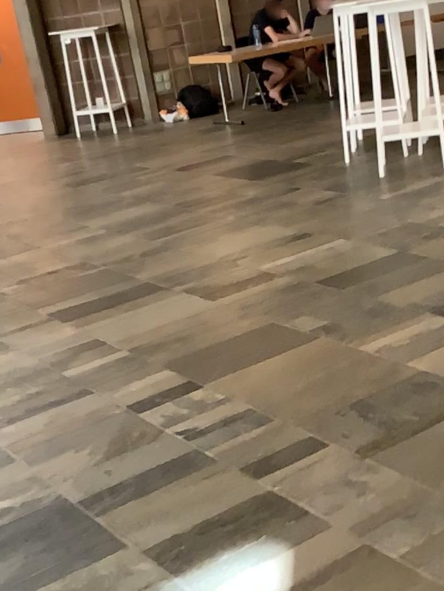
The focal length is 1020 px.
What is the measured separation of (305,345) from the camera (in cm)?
420

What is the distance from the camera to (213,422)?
3.61m

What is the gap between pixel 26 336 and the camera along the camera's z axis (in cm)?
489

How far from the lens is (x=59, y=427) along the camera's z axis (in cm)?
379

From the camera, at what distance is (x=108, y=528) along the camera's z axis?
118 inches

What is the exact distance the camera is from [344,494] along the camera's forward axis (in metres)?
2.98

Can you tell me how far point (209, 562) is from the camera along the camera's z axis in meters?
2.75
